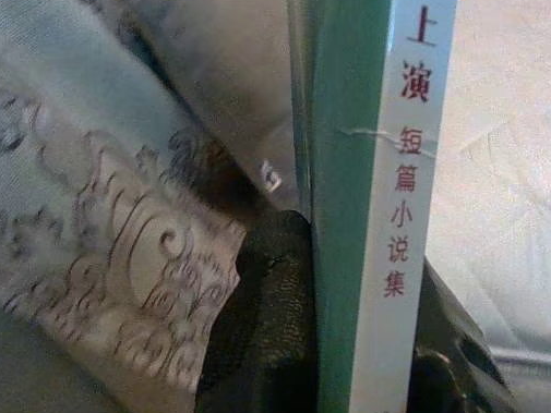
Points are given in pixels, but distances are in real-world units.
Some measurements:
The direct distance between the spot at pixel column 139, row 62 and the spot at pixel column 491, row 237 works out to 30.1 cm.
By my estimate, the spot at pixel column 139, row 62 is 28.2 cm from the camera.
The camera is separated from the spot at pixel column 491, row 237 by 36.4 cm.
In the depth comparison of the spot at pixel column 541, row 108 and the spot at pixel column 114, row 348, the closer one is the spot at pixel column 114, row 348.
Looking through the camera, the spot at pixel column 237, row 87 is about 29.3 cm away.
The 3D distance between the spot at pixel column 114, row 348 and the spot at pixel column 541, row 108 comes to 48.0 cm.
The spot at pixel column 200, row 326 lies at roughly 28.6 cm from the camera.
